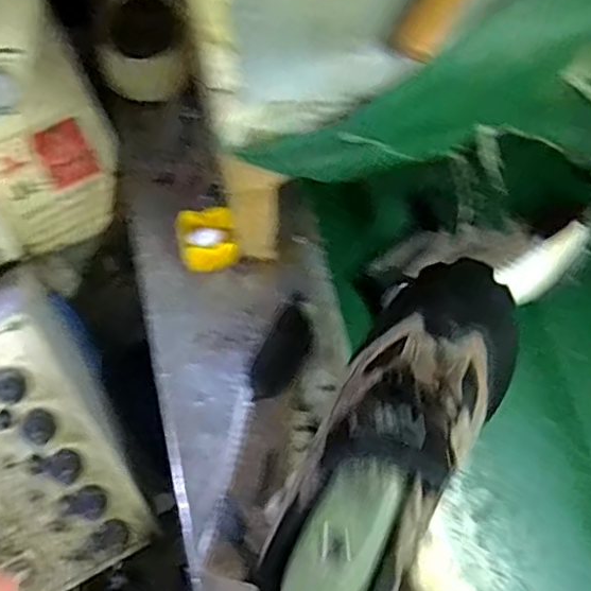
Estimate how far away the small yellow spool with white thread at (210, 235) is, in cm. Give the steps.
Endpoints: (207, 207), (207, 273)
Real span ≈ 7.8 cm
Apparent span = 273 - 207 = 66 px
Focal length ≈ 630 px
Distance from the camera = focal length · real span / apparent span = 630 · 7.8 / 66 = 74.5 cm
